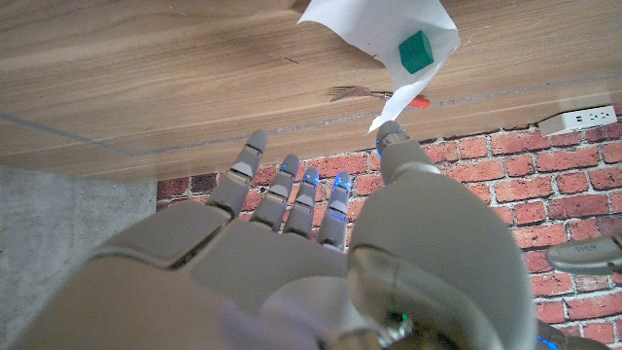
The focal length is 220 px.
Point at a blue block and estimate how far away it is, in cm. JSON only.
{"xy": [414, 52], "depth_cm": 23.7}
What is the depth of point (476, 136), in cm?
68.1
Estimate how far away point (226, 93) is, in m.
0.29
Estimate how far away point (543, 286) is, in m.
0.64
